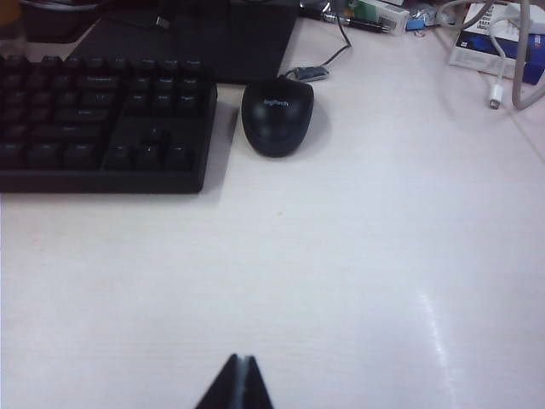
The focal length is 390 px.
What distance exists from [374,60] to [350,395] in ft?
1.256

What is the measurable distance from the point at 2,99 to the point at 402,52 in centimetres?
41.9

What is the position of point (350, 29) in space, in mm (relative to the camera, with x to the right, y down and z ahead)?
(95, -238, 525)

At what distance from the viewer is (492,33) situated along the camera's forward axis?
0.470m

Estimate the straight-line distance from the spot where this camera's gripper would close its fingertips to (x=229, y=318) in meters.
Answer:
0.125

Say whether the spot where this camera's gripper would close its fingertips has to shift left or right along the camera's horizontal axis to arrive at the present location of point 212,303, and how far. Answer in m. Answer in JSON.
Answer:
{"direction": "left", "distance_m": 0.029}

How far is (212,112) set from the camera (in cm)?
33.9

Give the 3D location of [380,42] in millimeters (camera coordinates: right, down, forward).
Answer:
(128, -209, 497)

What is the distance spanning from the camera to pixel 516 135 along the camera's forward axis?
1.169 feet

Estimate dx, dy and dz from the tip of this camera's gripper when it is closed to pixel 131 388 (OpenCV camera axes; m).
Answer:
(-0.062, 0.050, 0.093)

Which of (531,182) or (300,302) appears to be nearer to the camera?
(300,302)

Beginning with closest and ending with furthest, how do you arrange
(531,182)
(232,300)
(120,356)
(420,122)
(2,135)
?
1. (120,356)
2. (232,300)
3. (2,135)
4. (531,182)
5. (420,122)

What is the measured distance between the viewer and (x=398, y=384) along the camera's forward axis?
7.62 inches

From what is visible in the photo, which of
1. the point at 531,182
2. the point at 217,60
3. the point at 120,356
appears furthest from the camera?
the point at 217,60

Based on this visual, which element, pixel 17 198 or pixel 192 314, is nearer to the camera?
pixel 192 314

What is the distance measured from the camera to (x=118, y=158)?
264 millimetres

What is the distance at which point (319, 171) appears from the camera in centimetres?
30.9

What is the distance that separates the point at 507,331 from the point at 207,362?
165 mm

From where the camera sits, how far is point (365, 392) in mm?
191

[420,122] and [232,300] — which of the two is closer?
[232,300]

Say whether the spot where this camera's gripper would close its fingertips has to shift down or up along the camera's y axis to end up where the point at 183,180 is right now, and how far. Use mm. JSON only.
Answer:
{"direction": "up", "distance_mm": 56}

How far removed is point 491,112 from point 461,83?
0.061m

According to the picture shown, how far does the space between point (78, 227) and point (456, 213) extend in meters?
0.263

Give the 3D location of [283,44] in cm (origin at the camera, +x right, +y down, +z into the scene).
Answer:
(0.4, -19.0, 45.8)

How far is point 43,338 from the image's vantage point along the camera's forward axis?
20.3 cm

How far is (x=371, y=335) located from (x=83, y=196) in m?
0.217

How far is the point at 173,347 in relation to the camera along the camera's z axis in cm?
20.3
